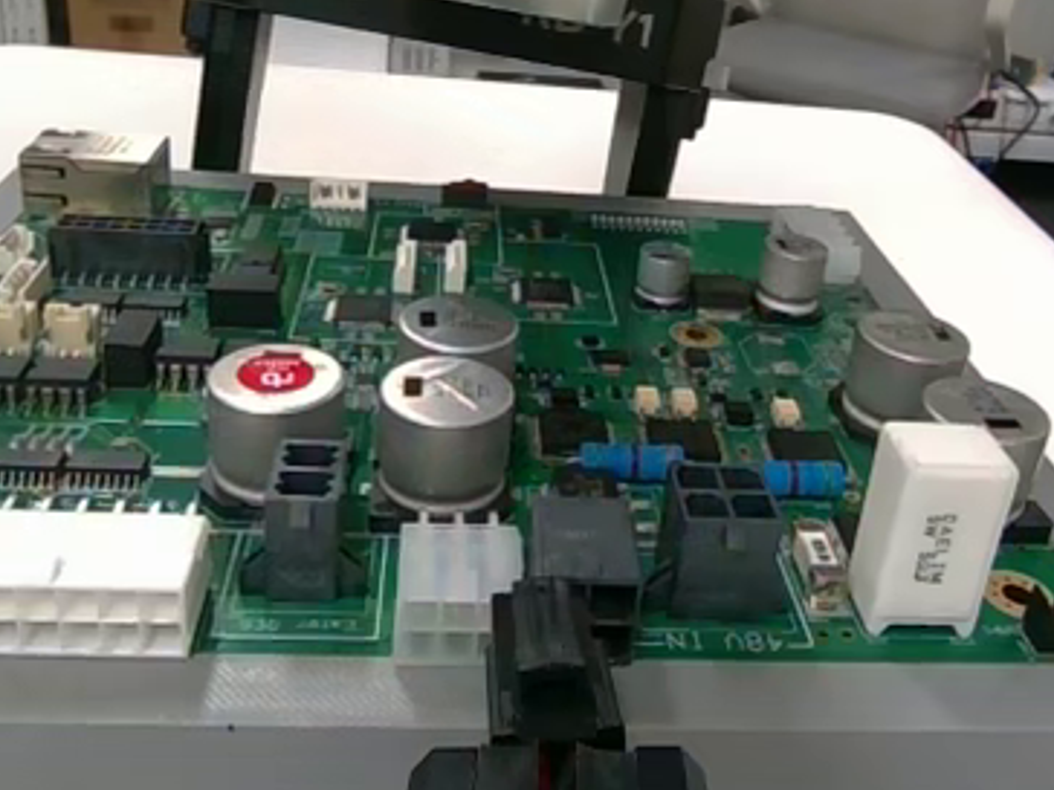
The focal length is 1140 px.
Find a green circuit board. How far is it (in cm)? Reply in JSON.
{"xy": [597, 342], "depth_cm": 19.6}
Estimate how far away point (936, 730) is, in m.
0.12
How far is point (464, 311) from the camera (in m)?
0.17
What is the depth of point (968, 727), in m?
0.12
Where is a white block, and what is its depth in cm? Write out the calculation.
Position in the image: (930, 522)
Edge pixels: (910, 622), (956, 428)
Size in pixels = √((956 - 910)² + (622 - 428)²) = 199 px
True size ≈ 2.4 cm
Distance from the camera = focal length × true size / size in pixels = 1140 × 2.4 / 199 = 13.7 cm
